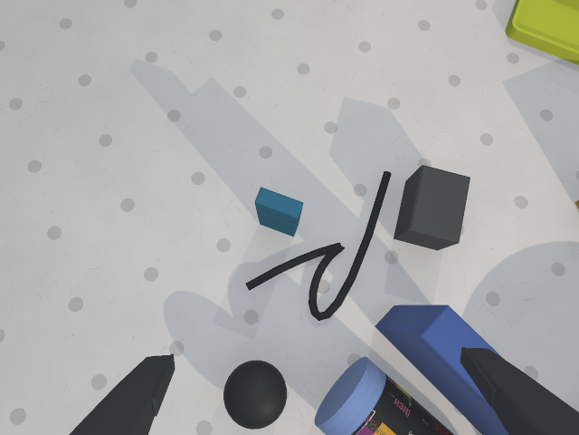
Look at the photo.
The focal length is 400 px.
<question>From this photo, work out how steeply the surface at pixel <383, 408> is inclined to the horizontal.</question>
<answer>21°</answer>
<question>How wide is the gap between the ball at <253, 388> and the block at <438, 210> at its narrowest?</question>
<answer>5.2 inches</answer>
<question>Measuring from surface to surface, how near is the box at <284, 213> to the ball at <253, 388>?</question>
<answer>3.7 inches</answer>
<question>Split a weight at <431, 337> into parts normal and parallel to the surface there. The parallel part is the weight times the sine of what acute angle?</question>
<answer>1°</answer>
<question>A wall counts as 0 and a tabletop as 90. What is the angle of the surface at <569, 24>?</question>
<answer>90°</answer>
